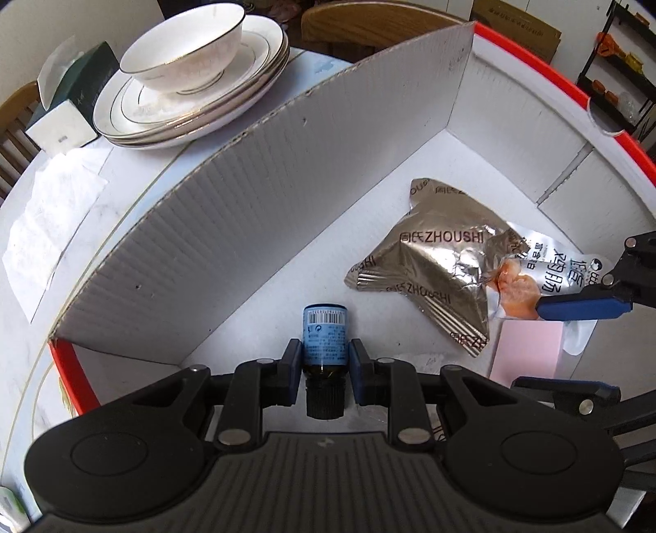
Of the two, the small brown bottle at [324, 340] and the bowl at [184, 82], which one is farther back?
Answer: bowl
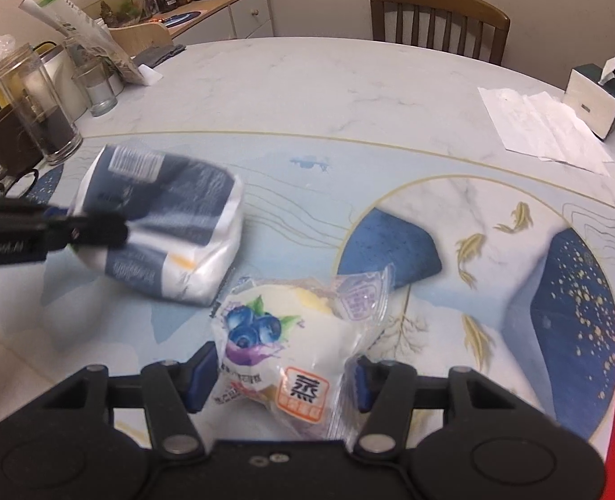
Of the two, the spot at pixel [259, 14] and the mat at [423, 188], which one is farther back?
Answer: spot at pixel [259, 14]
